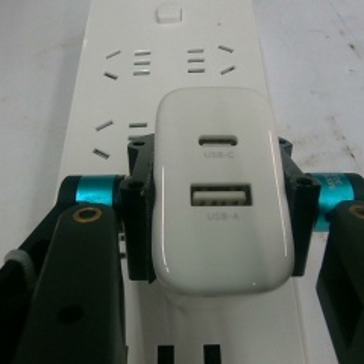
is the white USB charger near <220, 188> over 5 centimetres wide
Answer: No
The white power strip near <163, 69> or the white USB charger near <220, 188>: which one is farther away from the camera?
Answer: The white power strip
The white power strip near <163, 69> from the white USB charger near <220, 188>, distance, in cm?
Answer: About 8.5 centimetres
